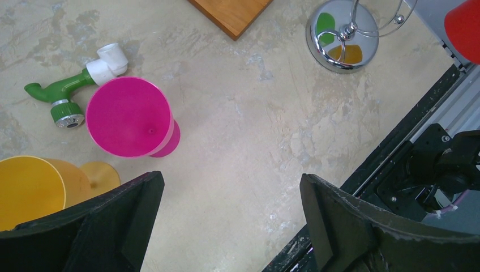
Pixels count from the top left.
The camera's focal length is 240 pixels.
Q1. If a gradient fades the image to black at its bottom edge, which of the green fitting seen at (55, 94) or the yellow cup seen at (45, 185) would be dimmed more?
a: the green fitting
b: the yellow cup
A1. b

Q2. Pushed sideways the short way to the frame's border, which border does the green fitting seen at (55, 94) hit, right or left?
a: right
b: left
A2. b

